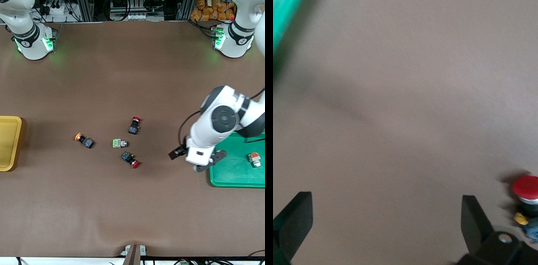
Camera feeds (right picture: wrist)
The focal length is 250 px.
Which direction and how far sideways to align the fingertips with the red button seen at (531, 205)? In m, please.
0.161 m to the right.
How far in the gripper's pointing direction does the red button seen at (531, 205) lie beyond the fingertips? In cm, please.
Around 12.6 cm.
